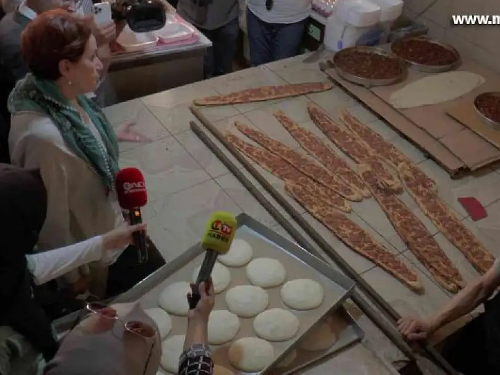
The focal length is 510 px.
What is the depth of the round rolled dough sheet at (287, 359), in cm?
190.7
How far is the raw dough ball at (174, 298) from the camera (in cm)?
193.6
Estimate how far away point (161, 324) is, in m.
1.874
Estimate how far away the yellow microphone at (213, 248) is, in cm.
152.7
